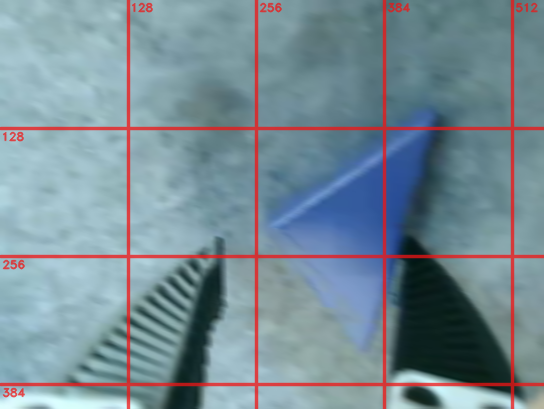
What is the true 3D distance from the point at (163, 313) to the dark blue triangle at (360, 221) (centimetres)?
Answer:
About 4.8 cm.
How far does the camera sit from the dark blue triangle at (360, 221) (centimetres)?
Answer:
About 10.4 cm.
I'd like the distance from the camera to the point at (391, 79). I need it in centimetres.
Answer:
About 9.7 cm.
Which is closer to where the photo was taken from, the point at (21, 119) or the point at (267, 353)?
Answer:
The point at (21, 119).
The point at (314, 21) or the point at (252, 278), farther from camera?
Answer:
The point at (252, 278).
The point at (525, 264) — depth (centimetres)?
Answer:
About 11.4 cm.
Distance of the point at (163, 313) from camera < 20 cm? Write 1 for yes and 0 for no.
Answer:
1
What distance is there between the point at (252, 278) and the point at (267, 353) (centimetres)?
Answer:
About 2.5 cm.
